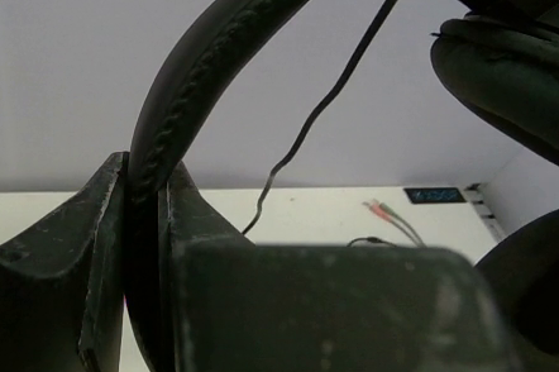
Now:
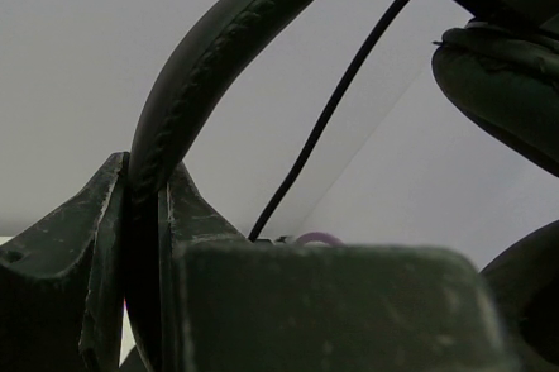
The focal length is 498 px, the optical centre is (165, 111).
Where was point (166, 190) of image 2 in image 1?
on the gripper
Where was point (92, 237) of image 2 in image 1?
on the gripper
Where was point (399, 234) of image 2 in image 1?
out of view
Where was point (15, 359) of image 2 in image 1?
on the gripper
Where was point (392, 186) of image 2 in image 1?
out of view
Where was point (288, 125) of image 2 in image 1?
hidden
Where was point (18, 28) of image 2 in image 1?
out of view
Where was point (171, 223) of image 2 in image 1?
on the gripper
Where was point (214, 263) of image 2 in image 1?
on the gripper
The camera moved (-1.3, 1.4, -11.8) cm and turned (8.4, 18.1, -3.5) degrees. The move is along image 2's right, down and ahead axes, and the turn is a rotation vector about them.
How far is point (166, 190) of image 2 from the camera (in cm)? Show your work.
Same point in image 1: it moves with the camera, so can't triangulate
Depth by eye ~ 11.1 cm
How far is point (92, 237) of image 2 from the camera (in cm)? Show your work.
Same point in image 1: it moves with the camera, so can't triangulate
Depth by eye ~ 8.5 cm
